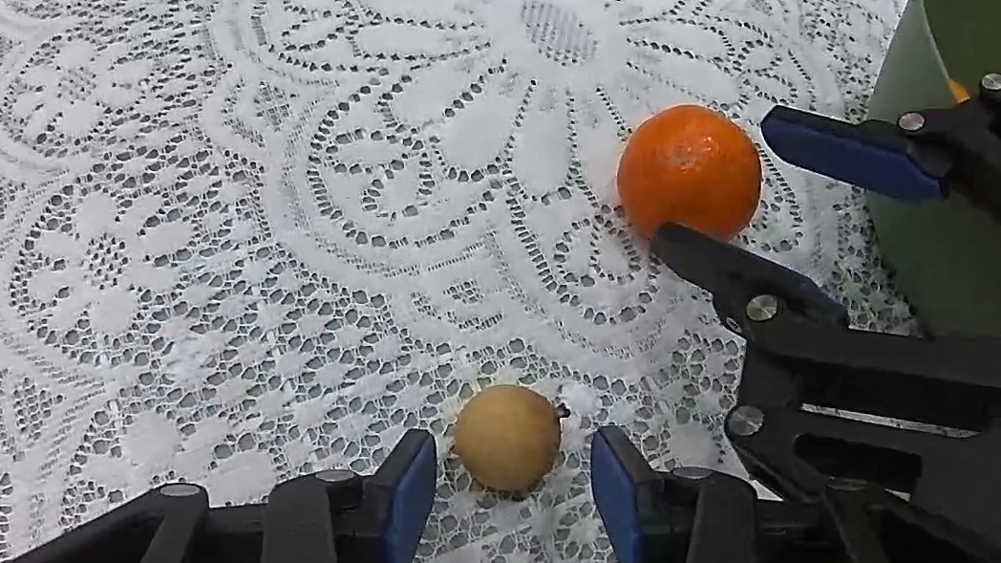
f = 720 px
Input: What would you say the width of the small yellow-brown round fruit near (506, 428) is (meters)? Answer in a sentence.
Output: The width of the small yellow-brown round fruit near (506, 428) is 0.025 meters.
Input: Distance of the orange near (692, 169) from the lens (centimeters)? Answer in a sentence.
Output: In camera coordinates, the orange near (692, 169) has a depth of 19.5 centimeters.
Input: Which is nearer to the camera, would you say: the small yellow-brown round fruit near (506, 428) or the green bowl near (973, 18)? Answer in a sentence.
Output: In the depth comparison of the small yellow-brown round fruit near (506, 428) and the green bowl near (973, 18), the closer one is the small yellow-brown round fruit.
